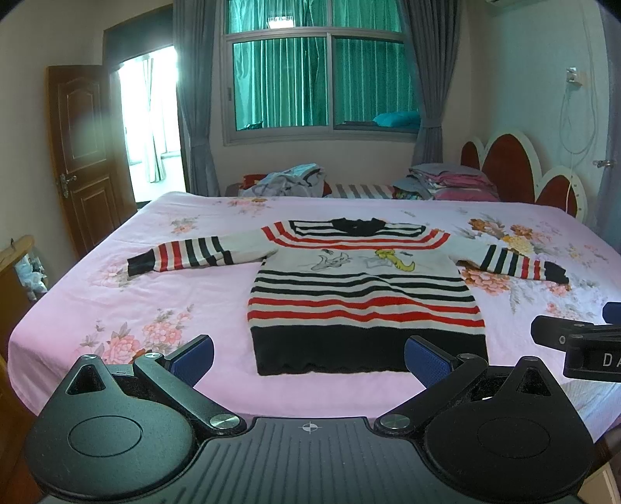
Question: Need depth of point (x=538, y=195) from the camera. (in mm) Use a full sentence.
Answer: Point (x=538, y=195) is at a depth of 1241 millimetres.

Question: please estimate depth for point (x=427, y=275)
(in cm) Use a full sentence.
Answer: The distance between the lens and point (x=427, y=275) is 58.0 centimetres.

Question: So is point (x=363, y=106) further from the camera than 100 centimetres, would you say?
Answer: yes

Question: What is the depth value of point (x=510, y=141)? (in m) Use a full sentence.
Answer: From where the picture was taken, point (x=510, y=141) is about 1.408 metres away.

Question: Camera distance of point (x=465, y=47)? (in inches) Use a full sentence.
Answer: In this image, the depth of point (x=465, y=47) is roughly 65.3 inches.

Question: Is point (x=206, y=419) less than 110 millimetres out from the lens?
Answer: yes

